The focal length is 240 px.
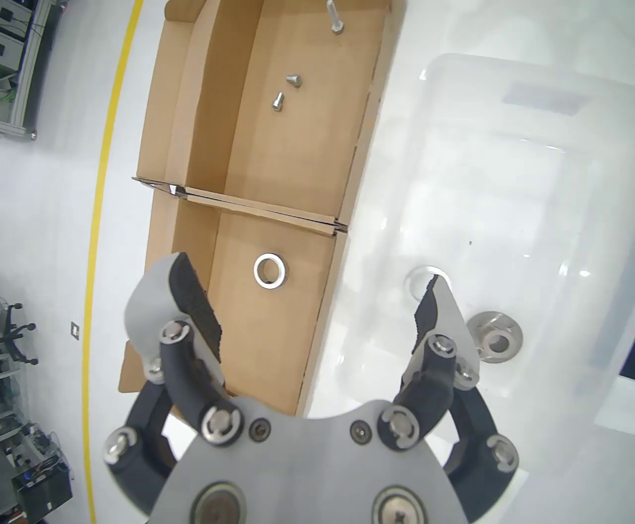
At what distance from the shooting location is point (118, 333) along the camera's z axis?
64.77 inches

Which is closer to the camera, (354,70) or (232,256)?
(354,70)

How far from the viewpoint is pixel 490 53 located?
0.23 m

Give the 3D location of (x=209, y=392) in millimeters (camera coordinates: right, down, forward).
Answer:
(-28, 36, 66)

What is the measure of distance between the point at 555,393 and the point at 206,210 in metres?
0.49

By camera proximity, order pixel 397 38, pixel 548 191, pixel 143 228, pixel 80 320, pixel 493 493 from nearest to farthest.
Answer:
pixel 493 493 → pixel 548 191 → pixel 397 38 → pixel 143 228 → pixel 80 320

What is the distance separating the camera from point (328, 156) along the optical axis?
30.5 centimetres

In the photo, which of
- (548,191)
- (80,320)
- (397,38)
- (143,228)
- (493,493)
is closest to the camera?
(493,493)

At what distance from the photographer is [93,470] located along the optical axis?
78.01 inches

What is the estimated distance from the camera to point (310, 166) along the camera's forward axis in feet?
1.03

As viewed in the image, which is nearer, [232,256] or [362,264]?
[362,264]

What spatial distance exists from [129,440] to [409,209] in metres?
0.29

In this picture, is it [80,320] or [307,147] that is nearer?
[307,147]

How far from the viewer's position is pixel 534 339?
0.24 metres

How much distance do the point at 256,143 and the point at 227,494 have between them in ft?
1.24

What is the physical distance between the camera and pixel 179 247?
339 mm

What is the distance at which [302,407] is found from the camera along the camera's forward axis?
284mm

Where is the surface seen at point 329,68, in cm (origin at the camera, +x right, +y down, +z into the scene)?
(2.6, -25.7, 29.9)

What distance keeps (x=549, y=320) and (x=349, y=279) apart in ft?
0.71

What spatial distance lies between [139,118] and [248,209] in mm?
1749

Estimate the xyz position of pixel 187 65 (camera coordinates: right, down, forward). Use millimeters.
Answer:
(-221, -364, 408)

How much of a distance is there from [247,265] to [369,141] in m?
0.23

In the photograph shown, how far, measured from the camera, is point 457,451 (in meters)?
0.07
